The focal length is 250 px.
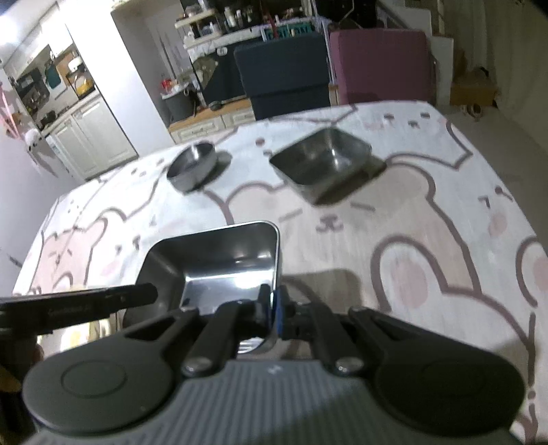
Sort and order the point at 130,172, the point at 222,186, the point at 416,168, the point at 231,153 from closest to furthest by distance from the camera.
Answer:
the point at 416,168 < the point at 222,186 < the point at 231,153 < the point at 130,172

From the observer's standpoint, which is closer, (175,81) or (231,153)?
(231,153)

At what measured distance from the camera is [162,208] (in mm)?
450

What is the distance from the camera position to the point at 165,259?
0.21 metres

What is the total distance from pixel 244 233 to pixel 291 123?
414 millimetres

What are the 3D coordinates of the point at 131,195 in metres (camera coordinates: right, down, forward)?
(-0.327, -0.084, 0.514)

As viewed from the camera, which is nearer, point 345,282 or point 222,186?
point 345,282

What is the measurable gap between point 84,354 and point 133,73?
2311 millimetres

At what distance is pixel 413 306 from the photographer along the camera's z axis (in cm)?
23.9

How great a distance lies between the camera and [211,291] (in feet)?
0.67

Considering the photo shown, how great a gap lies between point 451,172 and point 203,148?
18.18 inches

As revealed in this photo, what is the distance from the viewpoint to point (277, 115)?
1.16 meters

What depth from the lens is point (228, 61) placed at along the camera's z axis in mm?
1680

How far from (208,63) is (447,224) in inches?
82.94

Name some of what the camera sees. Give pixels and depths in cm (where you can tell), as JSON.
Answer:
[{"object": "square steel tray", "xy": [219, 260], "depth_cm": 20.8}, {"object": "round bowl", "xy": [194, 164]}]

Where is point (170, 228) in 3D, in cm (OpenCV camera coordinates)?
(-17.7, -0.7, 40.7)

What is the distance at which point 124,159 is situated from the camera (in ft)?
7.47

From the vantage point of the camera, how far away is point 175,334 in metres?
0.07
